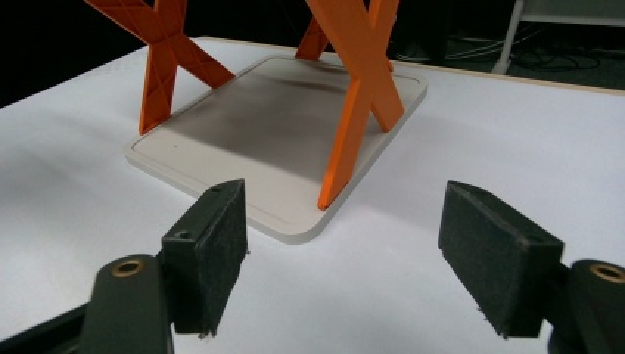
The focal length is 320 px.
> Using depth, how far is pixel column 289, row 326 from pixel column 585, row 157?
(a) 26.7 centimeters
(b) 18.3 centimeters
(a) 26.7 centimeters
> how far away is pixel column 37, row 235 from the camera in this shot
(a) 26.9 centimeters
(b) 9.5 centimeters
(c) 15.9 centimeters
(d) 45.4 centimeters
(a) 26.9 centimeters
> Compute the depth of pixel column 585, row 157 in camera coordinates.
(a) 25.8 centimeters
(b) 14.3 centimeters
(a) 25.8 centimeters
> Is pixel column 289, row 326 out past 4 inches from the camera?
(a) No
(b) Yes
(b) Yes
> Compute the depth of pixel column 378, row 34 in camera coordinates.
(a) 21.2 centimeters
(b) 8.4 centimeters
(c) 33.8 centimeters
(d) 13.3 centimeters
(a) 21.2 centimeters
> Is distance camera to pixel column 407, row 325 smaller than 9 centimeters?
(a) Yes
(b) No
(b) No
